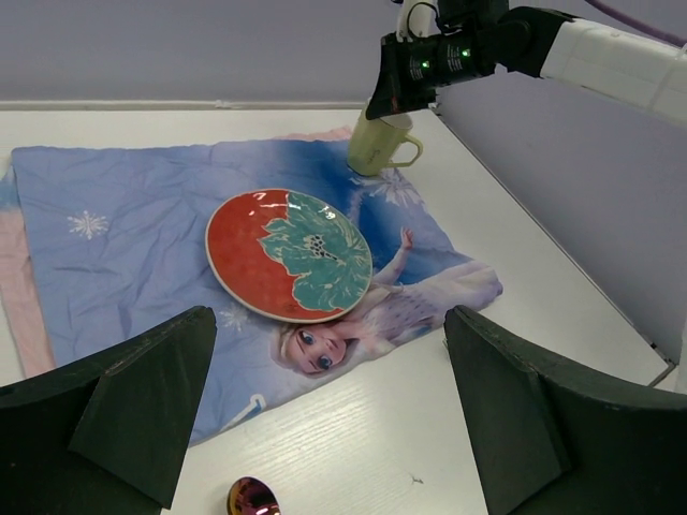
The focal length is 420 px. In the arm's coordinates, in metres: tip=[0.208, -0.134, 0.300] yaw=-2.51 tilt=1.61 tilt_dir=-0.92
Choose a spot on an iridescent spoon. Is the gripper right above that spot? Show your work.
Iridescent spoon: pixel (251, 498)
Spot straight below the gripper: (232, 488)
Offset right in the picture ≈ 0.017 m
Offset up in the picture ≈ -0.006 m
Picture right, in the arm's axes = (cos(yaw), sin(yaw)) = (cos(-2.51), sin(-2.51)) = (-0.807, -0.590)
Picture up, in the arm's axes = (-sin(yaw), cos(yaw)) = (0.590, -0.807)
Move = offset right * picture right + offset up * picture up = 0.017 * (-0.807, -0.590) + (-0.006) * (0.590, -0.807) = (-0.017, -0.005) m
Target = tip + move = (0.208, -0.134) + (-0.017, -0.005) = (0.191, -0.139) m
Length of the move = sqrt((-0.017)^2 + (-0.005)^2) = 0.018 m
Lined up (within 0.02 m)? 0.018 < 0.02, so yes
